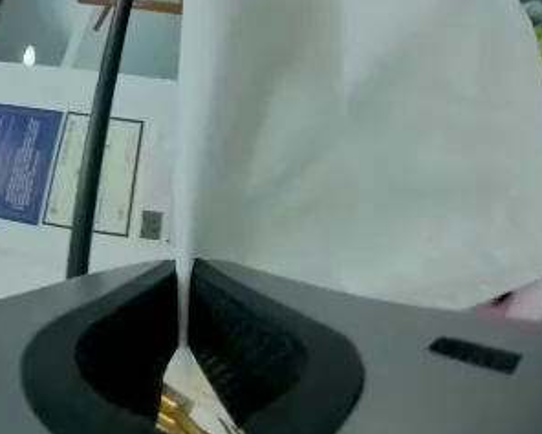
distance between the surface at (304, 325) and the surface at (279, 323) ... 7 millimetres
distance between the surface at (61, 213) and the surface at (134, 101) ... 350 millimetres
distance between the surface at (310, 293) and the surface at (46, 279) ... 678 millimetres
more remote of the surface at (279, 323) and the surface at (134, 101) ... The surface at (134, 101)
